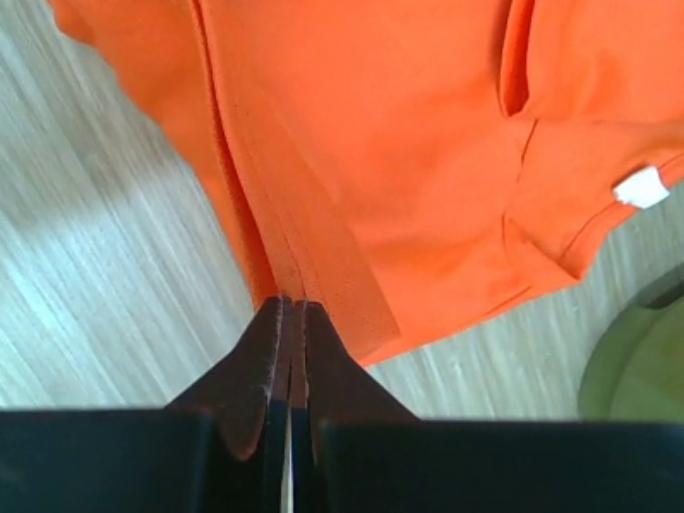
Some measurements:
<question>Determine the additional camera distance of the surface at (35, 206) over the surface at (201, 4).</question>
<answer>0.061 meters more distance.</answer>
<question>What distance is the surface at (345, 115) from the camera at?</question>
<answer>That's 0.256 meters.</answer>
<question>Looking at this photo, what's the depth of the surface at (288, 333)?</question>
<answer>Somewhere near 0.117 meters.</answer>
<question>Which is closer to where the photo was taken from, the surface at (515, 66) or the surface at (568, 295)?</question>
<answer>I'd say the surface at (515, 66).</answer>
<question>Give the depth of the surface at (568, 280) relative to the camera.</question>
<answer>The depth is 0.316 meters.</answer>
